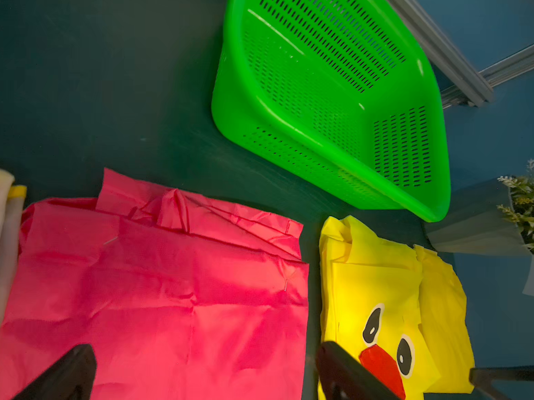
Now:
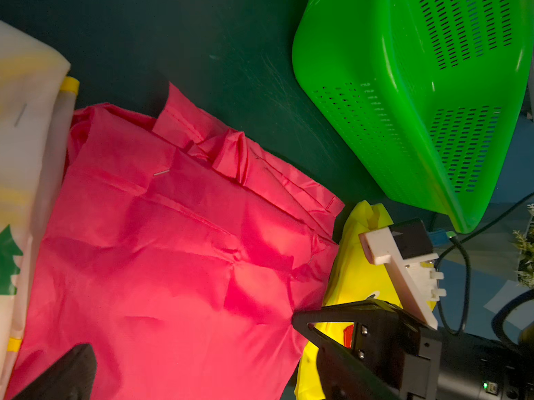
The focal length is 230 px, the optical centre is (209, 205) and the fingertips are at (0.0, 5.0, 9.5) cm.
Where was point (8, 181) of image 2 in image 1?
out of view
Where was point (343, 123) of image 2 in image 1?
[276, 157]
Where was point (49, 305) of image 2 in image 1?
[12, 390]
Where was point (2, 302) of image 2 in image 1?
out of view
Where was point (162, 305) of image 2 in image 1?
[124, 367]
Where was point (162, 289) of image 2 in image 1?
[121, 350]
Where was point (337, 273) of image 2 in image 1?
[326, 294]
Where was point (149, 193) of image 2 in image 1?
[100, 261]
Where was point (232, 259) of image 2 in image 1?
[189, 304]
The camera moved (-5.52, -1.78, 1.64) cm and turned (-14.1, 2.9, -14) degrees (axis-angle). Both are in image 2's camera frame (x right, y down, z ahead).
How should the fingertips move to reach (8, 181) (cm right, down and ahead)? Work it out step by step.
In image 1: out of view, so can't triangulate
Depth ≈ 11.5 cm
Right of the camera = (x − centre x) × depth ÷ focal length = (8 − 209) × 11.5 ÷ 230 = -10.1 cm
Down from the camera = (y − centre y) × depth ÷ focal length = (181 − 205) × 11.5 ÷ 230 = -1.2 cm
From the fingertips = (right, down, depth) − fingertips = (-10.1, -1.2, 11.5) − (0.0, 5.0, 9.5) = (-10.1, -6.2, 2.0) cm
Between the fingers? no
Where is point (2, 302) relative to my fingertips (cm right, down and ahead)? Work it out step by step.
In image 1: out of view, so can't triangulate
Depth ≈ 11.6 cm
Right of the camera ≈ -10.5 cm
Down from the camera ≈ 4.6 cm
From the fingertips = (right, down, depth) − fingertips = (-10.5, 4.6, 11.6) − (0.0, 5.0, 9.5) = (-10.5, -0.4, 2.1) cm
Between the fingers? no
